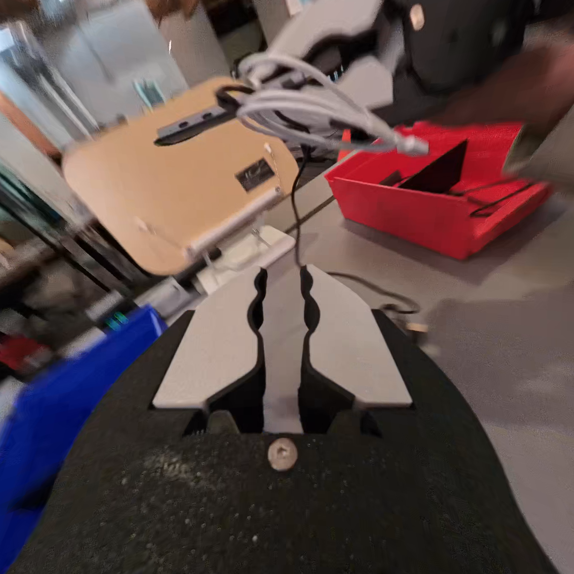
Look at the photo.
Does the spot at (350,226) lie beyond 39 cm of the camera? Return a boolean. True
What's the front-to-back distance from the spot at (291,55) to the spot at (164,158), relative to the camera, in centimeters? 24.6 cm
Of the two, the spot at (218,522) and the spot at (331,242), which is closest to the camera? The spot at (218,522)
I'd like the distance from the camera to the spot at (101,443). Answer in centimeters. 5.4 cm
Report the depth value at the spot at (219,159). Answer in centimeters. 42.7 cm
Could you tell me how far apart the spot at (218,522) and the spot at (291,55) really are, in centimeters? 22.1 cm
Taking depth into account, what's the distance between the spot at (331,242) and the spot at (350,226), in centimeters? 5.8 cm
